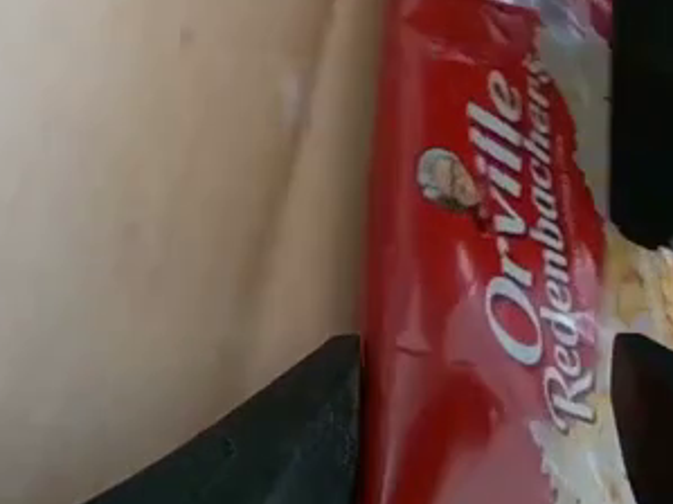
Which one is less deep in the scene, the spot at (149,374) or the spot at (194,462)?
The nearer to the camera, of the spot at (149,374) and the spot at (194,462), is the spot at (194,462).
does the spot at (100,478) exceed 0.039 m in distance from the camera
Write 1 for yes and 0 for no.
1
Guess how far the spot at (246,322) is from the lens. Answer in metres.
The scene depth at the spot at (246,322) is 0.109 m.
how far is the spot at (43,361) from the spot at (194,462) in real life
Answer in metres.
The segment joining the spot at (194,462) and the spot at (43,361) has a length of 0.034 m.
What is the depth value of the spot at (43,361) in metres?
The camera is separated from the spot at (43,361) by 0.093 m.
How far away from the viewer does the spot at (214,16) sit in metres?
The camera is separated from the spot at (214,16) by 0.121 m.
